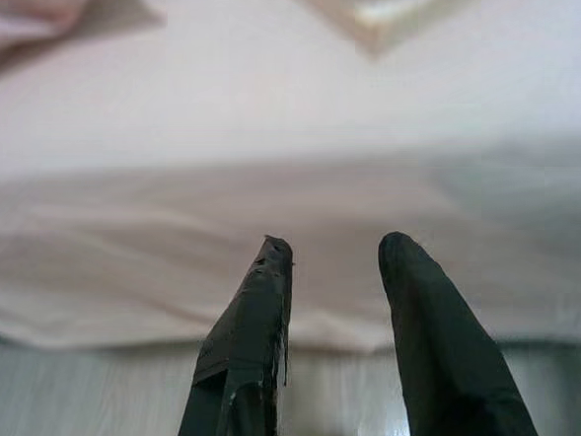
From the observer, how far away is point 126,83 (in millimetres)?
226

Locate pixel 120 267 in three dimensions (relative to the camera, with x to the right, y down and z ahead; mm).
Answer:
(-106, 31, 254)

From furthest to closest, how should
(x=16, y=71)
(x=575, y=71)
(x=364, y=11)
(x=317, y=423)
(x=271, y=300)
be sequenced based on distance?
(x=317, y=423), (x=16, y=71), (x=364, y=11), (x=575, y=71), (x=271, y=300)

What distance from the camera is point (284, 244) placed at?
0.359ft

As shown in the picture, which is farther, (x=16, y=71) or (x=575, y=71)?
(x=16, y=71)

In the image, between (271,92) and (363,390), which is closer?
(271,92)

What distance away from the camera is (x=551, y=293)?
0.243 m

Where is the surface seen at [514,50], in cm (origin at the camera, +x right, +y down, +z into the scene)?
(10.6, -7.9, 18.6)

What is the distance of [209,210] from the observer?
0.211 metres

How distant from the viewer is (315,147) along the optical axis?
19.0 centimetres

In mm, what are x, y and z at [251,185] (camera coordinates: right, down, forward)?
(-19, -16, 199)

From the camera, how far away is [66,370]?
605mm

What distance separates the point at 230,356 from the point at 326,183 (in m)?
0.137

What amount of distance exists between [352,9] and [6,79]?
20.9 cm

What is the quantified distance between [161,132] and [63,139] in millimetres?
57

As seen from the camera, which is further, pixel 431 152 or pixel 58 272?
pixel 58 272

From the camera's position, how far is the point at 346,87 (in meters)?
0.197

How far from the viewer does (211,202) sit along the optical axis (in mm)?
207

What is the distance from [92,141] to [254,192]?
9.2 centimetres

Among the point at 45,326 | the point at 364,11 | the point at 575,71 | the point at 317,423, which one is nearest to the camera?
the point at 575,71

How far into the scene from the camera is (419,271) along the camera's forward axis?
0.272 feet

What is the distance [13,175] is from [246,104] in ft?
0.430
